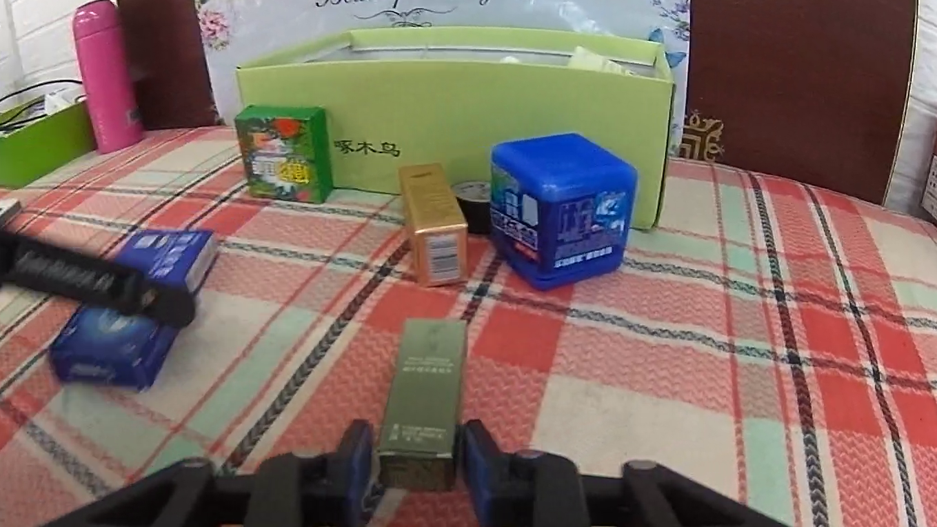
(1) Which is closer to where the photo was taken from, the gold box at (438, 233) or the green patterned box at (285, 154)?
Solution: The gold box
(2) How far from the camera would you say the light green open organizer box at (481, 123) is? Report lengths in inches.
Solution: 10.6 in
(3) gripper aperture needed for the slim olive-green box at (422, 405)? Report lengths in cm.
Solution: 2.3 cm
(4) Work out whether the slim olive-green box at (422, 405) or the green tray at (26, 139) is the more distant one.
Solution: The green tray
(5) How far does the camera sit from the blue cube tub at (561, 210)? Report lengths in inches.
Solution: 8.2 in
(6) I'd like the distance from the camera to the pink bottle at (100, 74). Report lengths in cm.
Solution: 48.7 cm
